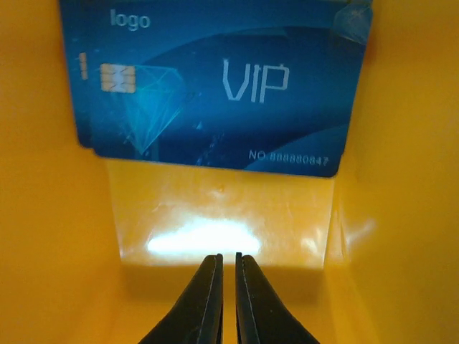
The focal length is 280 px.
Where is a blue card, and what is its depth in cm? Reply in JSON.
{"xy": [224, 84], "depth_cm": 8.8}
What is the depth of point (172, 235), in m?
0.14
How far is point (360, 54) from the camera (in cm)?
8.3
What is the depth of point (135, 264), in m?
0.14
